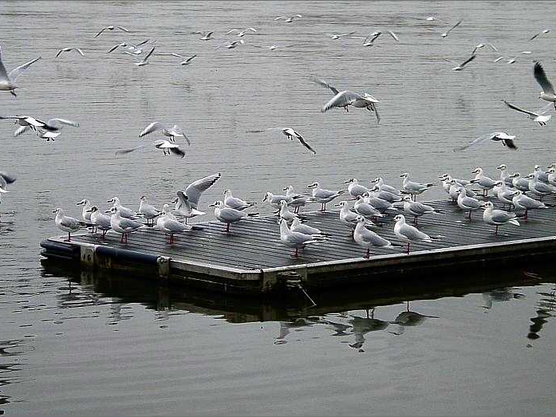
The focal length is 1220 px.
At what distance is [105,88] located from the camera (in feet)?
112

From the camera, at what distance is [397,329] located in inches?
506

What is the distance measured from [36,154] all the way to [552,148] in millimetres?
11245

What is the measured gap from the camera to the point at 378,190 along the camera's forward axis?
1691 cm

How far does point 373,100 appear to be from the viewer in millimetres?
16187

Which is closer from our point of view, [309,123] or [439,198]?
[439,198]

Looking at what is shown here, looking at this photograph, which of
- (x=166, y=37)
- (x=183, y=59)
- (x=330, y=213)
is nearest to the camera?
(x=330, y=213)

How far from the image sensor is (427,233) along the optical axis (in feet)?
50.2

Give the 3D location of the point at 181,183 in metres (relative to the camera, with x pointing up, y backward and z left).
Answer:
(0.44, -21.45, 1.70)

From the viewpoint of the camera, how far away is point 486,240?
15.1m

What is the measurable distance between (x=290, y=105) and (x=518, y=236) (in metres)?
16.7

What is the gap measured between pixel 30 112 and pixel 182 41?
18368 millimetres

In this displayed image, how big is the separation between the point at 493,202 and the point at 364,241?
4.03 meters

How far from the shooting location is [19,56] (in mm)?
38221

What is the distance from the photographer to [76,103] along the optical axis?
101 feet

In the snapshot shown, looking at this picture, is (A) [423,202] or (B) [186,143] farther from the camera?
(B) [186,143]

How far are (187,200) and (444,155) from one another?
35.4ft

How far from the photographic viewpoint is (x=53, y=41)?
44659 millimetres

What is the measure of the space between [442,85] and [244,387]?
26.5m

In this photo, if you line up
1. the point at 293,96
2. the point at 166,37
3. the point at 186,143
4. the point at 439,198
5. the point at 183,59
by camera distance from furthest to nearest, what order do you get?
the point at 166,37 > the point at 183,59 > the point at 293,96 > the point at 186,143 > the point at 439,198

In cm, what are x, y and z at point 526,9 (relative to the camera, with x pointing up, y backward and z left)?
(1075, -6581, -1343)

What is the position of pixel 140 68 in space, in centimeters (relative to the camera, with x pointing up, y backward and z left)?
(449, -3885, 438)

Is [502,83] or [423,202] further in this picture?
[502,83]
